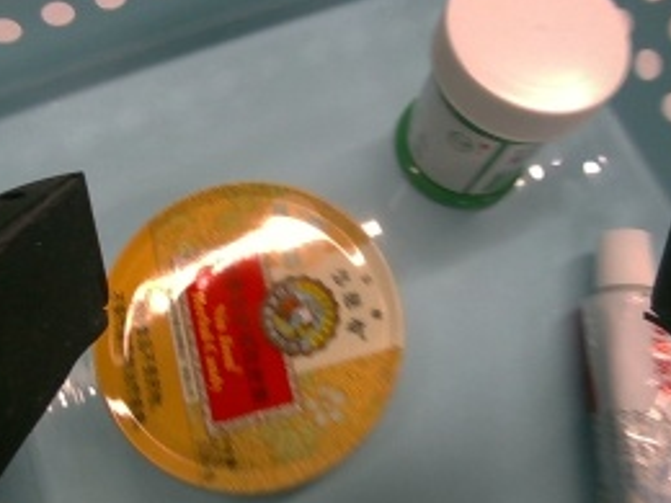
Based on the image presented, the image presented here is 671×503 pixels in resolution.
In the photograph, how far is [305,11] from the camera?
0.181m

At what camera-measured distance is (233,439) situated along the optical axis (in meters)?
0.120

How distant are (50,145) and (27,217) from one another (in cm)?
10.9

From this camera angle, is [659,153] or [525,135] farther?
[659,153]

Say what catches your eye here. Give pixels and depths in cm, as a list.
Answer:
- white tube [641, 390]: 13.0 cm
- white-capped small jar [514, 60]: 11.4 cm
- red label [254, 336]: 12.5 cm

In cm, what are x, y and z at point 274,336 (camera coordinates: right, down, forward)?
(-1.4, 1.9, 12.6)

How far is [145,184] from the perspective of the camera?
16.1cm

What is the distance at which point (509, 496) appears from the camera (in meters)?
0.142

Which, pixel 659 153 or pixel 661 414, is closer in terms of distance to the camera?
pixel 661 414

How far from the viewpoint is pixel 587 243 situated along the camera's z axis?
6.41 inches

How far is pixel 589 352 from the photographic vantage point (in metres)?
0.142

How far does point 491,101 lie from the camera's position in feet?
0.374

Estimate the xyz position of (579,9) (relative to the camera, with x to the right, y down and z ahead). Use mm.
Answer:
(52, -52, 118)

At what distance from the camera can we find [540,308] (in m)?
0.156

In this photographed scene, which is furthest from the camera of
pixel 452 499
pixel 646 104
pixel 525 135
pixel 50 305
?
pixel 646 104

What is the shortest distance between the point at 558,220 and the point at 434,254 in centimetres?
3.9
